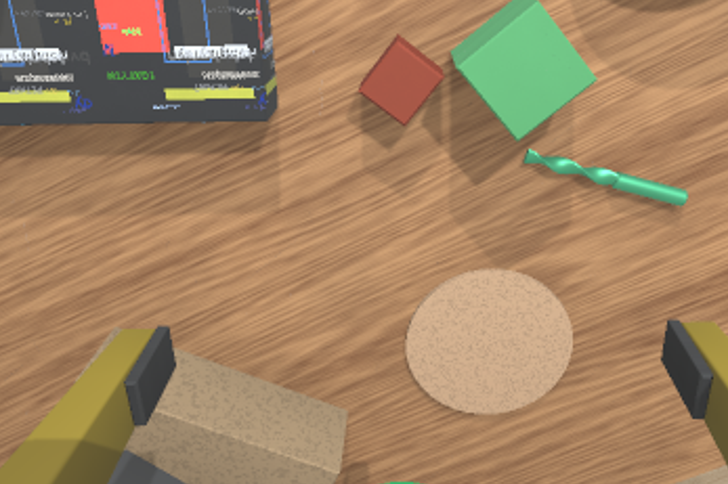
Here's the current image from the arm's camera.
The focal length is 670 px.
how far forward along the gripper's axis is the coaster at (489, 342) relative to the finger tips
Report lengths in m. 0.215
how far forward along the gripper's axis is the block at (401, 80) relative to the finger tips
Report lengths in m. 0.201
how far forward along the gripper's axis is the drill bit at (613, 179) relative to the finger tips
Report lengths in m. 0.216
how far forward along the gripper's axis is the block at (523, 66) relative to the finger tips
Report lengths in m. 0.181
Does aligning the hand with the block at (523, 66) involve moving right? Yes.
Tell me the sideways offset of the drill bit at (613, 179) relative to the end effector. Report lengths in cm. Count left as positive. -10.5
